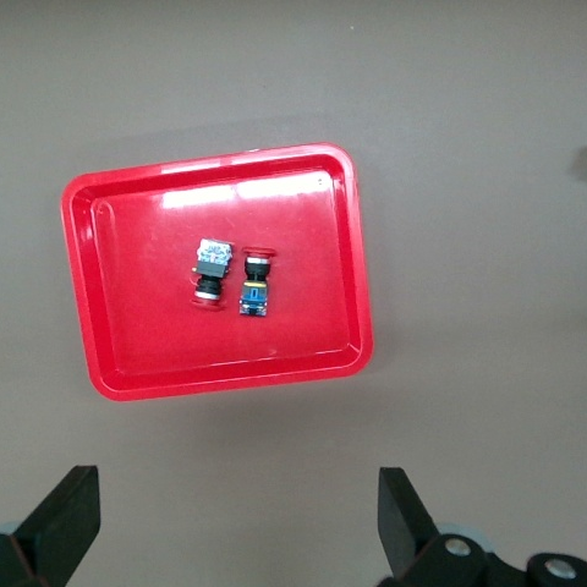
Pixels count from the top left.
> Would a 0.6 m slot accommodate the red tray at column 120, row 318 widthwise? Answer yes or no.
Yes
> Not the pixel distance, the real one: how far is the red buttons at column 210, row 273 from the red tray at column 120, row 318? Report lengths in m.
0.132 m
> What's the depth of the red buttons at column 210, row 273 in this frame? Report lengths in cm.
53.7 cm
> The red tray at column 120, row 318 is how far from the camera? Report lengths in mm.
575 mm
